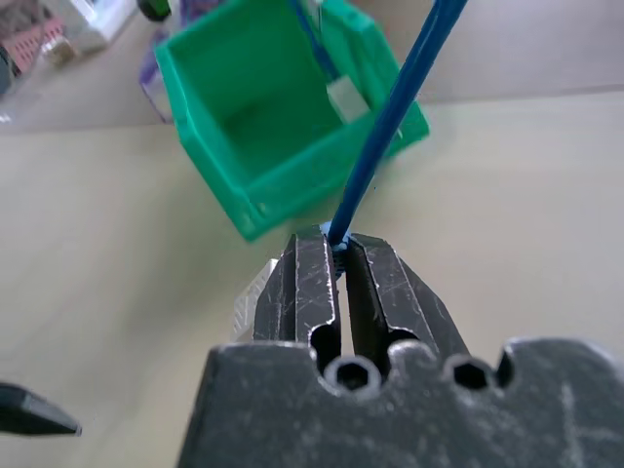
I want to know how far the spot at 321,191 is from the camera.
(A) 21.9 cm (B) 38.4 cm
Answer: (A) 21.9 cm
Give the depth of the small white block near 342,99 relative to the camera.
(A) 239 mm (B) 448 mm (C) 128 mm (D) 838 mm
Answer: (A) 239 mm
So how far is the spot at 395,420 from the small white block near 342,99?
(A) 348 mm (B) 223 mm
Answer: (B) 223 mm
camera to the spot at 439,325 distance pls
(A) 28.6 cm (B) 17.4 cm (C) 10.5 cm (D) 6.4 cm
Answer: (D) 6.4 cm
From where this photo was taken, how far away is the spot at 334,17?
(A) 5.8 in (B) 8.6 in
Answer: (B) 8.6 in
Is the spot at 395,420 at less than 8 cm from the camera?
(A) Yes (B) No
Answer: (A) Yes
